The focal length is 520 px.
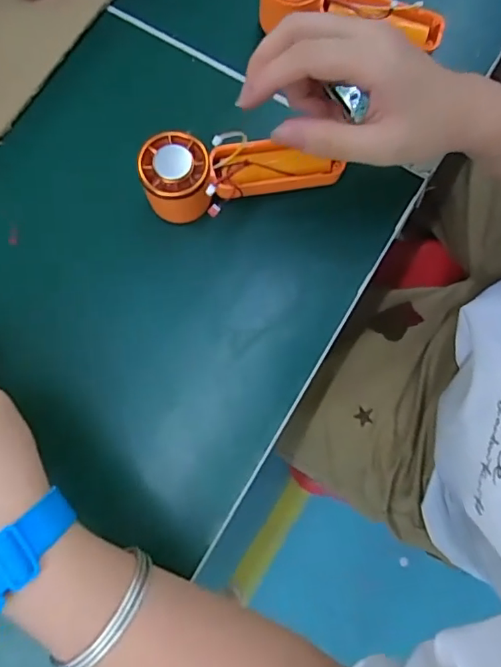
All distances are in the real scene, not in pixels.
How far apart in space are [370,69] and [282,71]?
0.141ft

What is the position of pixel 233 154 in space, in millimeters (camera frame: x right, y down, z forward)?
(-11, -116, 323)

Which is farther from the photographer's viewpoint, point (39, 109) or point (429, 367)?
point (429, 367)

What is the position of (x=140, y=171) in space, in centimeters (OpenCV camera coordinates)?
(-6.5, -9.8, 30.3)

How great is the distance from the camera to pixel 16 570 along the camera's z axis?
0.789 ft

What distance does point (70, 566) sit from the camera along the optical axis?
27.5cm

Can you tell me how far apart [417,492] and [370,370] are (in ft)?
0.340

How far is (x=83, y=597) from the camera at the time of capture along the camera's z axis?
0.265 metres

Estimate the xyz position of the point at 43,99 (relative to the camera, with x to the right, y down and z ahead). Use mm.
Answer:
(-151, -173, 366)

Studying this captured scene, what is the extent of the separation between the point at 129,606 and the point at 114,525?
0.097 meters

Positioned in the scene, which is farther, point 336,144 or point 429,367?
point 429,367

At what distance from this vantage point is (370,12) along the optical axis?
33.6 centimetres

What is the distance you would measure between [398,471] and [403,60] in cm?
33.2

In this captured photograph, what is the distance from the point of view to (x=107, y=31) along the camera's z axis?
0.369m

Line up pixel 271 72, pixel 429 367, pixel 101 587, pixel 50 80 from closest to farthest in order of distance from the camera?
pixel 271 72 → pixel 101 587 → pixel 50 80 → pixel 429 367

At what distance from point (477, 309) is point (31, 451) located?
0.912 ft

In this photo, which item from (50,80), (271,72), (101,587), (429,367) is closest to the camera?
(271,72)

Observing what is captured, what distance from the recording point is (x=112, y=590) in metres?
0.269

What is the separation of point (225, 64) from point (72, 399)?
0.873 feet

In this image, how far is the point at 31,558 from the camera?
0.806 feet

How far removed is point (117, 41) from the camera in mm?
370

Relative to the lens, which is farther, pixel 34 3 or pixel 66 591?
pixel 34 3

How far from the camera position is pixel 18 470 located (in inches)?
10.21
